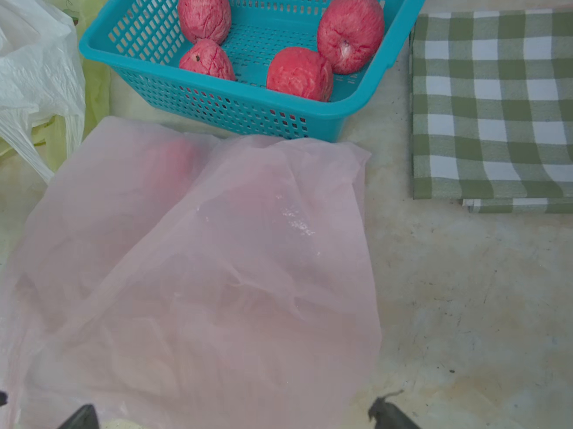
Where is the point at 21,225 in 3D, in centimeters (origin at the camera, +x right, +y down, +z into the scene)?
(-36.3, 1.2, 34.7)

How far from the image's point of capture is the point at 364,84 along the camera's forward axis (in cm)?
25.2

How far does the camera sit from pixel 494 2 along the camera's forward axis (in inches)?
16.36

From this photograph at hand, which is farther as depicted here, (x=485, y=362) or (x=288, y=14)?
(x=288, y=14)

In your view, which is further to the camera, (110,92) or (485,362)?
(110,92)

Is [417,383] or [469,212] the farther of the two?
[469,212]

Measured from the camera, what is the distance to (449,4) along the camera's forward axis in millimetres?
422

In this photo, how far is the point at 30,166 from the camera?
38.9 cm

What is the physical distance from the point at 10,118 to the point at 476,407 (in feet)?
1.761

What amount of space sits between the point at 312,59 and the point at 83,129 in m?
0.296

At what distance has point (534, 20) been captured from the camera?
0.382 meters

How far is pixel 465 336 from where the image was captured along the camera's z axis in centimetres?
26.3

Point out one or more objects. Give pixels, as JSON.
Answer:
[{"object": "teal basket", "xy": [220, 101]}]

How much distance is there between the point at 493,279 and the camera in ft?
0.921

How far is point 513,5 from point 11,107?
596mm

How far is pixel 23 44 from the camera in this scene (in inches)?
14.51

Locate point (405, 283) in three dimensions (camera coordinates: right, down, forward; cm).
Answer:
(10.5, 6.0, 28.3)

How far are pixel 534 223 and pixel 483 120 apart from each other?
0.105 metres
